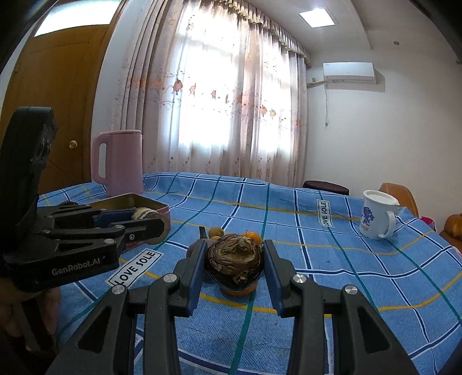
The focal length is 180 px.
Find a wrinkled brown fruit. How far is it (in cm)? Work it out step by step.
Pixel: (234, 258)
Opposite edges: (213, 278), (256, 243)
Size in the image = sqrt((256 - 213)^2 + (278 - 243)^2) = 55 px
Actual size: about 3.4 cm
Distance = focal length * actual size / size in the image = 180 * 3.4 / 55 = 11.1 cm
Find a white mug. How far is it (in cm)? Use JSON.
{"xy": [377, 223], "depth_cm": 29.7}
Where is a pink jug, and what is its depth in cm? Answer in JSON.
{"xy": [124, 161], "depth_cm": 47.1}
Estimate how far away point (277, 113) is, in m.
1.881
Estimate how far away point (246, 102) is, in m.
1.472
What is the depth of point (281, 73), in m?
1.737
